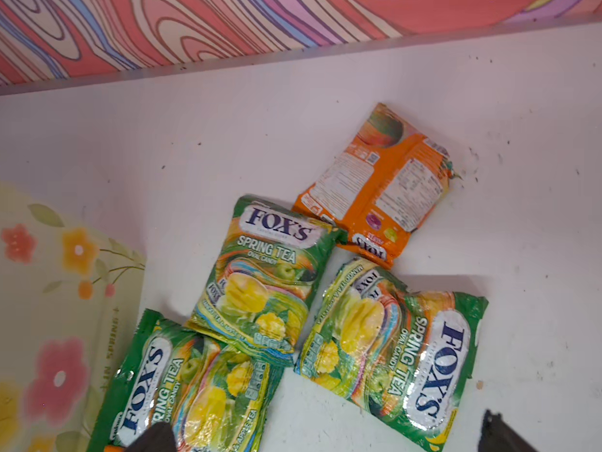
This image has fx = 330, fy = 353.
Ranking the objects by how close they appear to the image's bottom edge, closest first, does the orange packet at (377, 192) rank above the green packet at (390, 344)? no
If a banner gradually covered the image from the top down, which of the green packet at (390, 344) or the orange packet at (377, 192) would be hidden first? the orange packet
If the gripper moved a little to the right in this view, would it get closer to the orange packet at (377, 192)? yes
